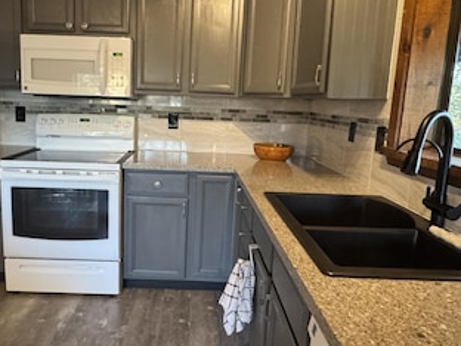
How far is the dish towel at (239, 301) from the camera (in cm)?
166.5
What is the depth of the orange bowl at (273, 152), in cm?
270.7
